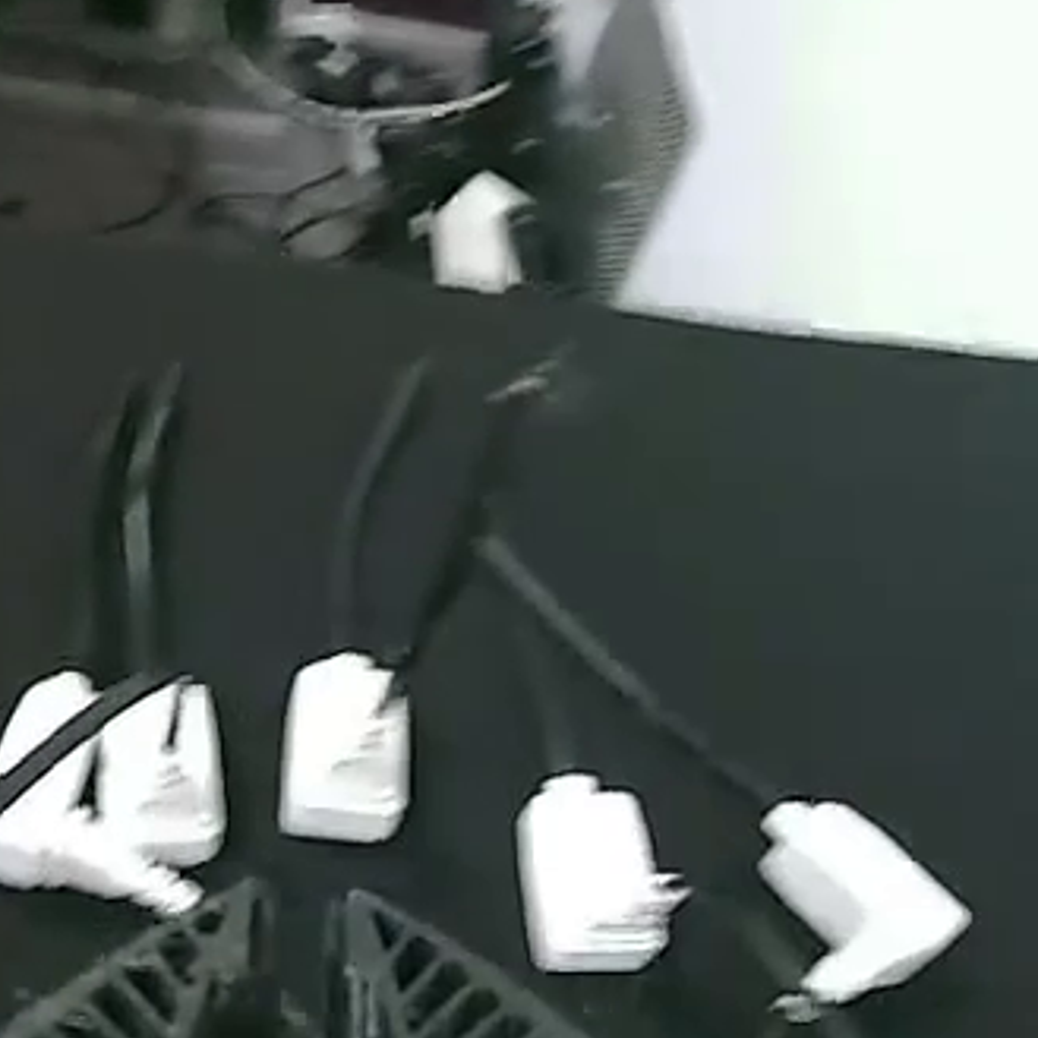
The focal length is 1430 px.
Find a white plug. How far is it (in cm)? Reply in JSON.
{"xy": [601, 900], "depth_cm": 38.3}
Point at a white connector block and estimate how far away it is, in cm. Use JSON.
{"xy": [348, 739], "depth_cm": 40.2}
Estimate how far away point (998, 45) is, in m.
0.789
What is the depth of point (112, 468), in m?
0.445
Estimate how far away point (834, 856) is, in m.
0.398
